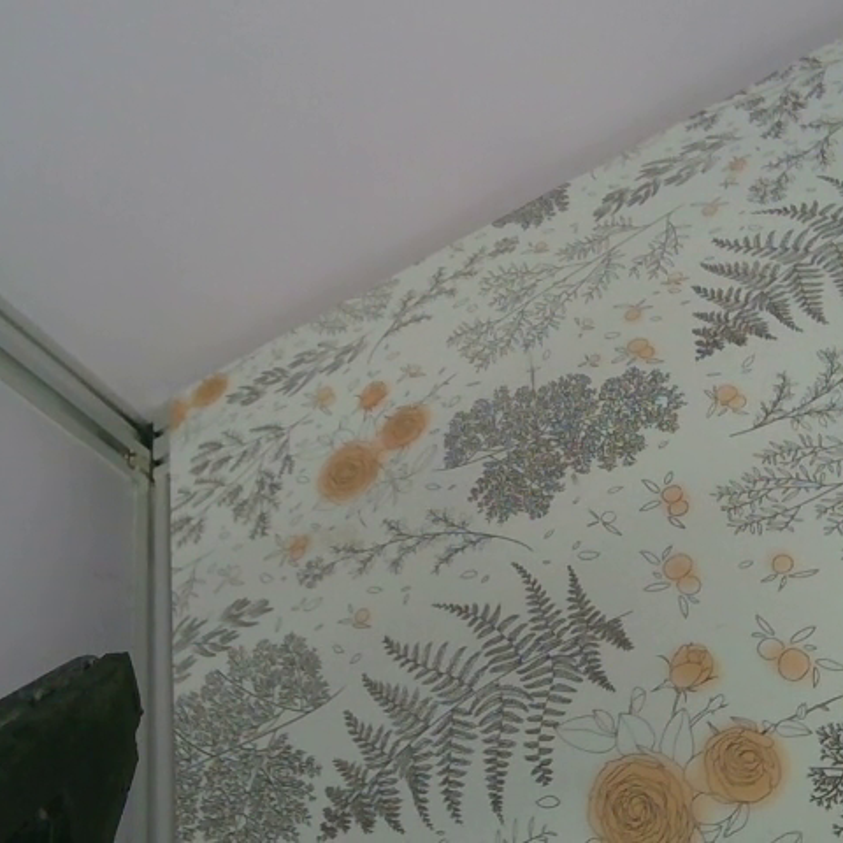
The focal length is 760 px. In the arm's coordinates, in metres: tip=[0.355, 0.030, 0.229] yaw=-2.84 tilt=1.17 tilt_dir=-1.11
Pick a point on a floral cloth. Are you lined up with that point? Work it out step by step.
Floral cloth: at (764, 420)
Spot straight below the gripper: below the image
Offset right in the image: about 0.057 m
Offset up in the image: about 0.196 m
Image right, in the arm's axes = (cos(yaw), sin(yaw)) = (cos(-2.84), sin(-2.84)) = (-0.955, -0.297)
Image up, in the arm's axes = (-sin(yaw), cos(yaw)) = (0.297, -0.955)
Move = offset right * image right + offset up * image up = 0.057 * (-0.955, -0.297) + 0.196 * (0.297, -0.955) = (0.004, -0.204) m
Target = tip + move = (0.355, 0.030) + (0.004, -0.204) = (0.359, -0.174) m
Length of the move = sqrt(0.004^2 + (-0.204)^2) = 0.204 m
Lined up (within 0.02 m)? 0.204 >= 0.02, so no
